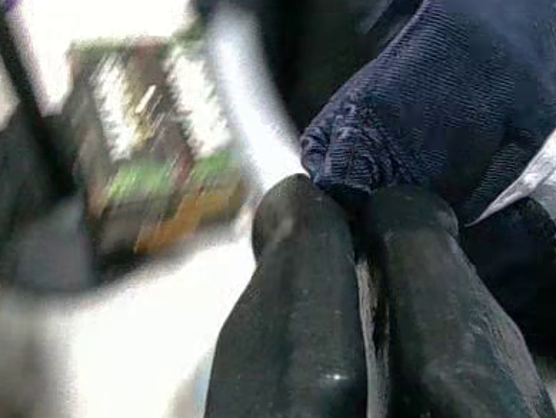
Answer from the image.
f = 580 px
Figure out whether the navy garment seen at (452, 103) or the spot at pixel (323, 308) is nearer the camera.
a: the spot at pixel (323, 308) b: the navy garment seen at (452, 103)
a
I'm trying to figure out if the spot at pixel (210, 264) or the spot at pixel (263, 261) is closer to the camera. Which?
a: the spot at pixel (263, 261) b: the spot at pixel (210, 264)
a
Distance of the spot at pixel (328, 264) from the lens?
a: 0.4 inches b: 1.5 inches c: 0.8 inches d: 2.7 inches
d
